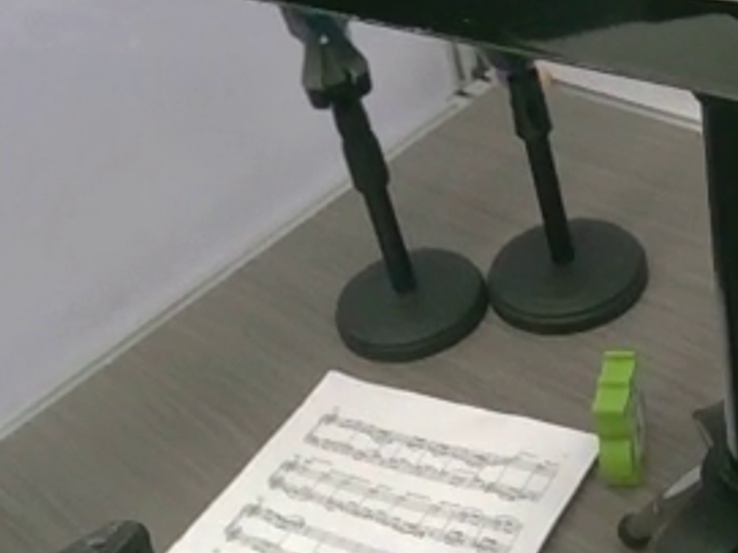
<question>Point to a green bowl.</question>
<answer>Can't see any green bowl</answer>
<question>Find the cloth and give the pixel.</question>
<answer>Cloth not visible</answer>
<question>Tell me the distance from the viewpoint to point (303, 480). Use mm. No need to be exact.</question>
<answer>739</answer>
<question>How much farther from the camera is point (668, 132) than point (633, 58) in mm? No need to be exact.</question>
<answer>768</answer>
<question>Locate the green brick with one point.</question>
<answer>(616, 418)</answer>
